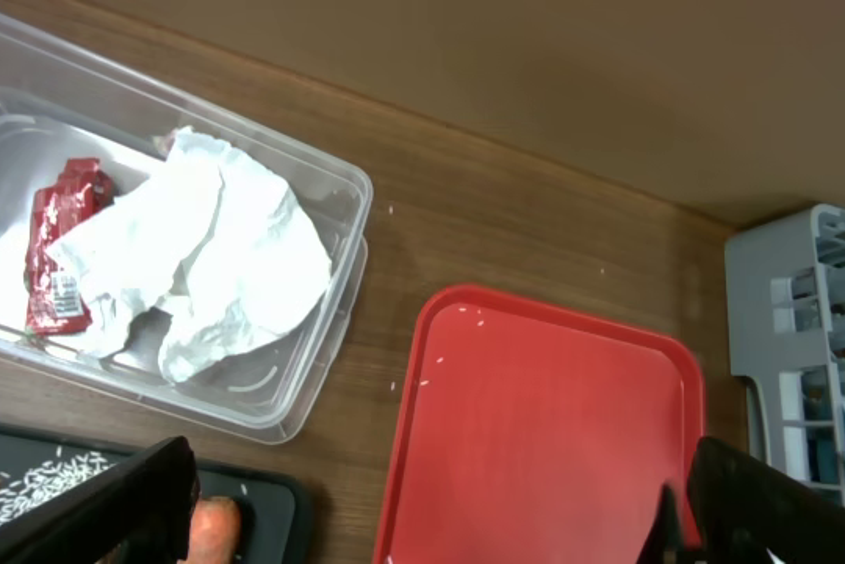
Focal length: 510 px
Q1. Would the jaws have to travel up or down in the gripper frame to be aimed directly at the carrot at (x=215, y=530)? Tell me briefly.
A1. Shift down.

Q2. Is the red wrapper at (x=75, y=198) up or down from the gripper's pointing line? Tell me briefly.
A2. The gripper should go down.

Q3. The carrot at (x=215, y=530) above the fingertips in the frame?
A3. No.

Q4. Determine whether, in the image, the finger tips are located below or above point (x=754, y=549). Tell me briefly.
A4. The finger tips appear above point (x=754, y=549) in the image.

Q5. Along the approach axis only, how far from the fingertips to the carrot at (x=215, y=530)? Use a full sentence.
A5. Along where the gripper points, the separation between its tips and the carrot at (x=215, y=530) is 0.152 meters.

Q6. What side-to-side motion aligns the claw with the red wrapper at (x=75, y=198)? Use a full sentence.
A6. The side offset from the fingertips to the red wrapper at (x=75, y=198) works out to 0.267 meters to the left.

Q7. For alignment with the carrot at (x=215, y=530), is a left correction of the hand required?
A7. Yes.

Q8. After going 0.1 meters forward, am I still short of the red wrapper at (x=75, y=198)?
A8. Yes.

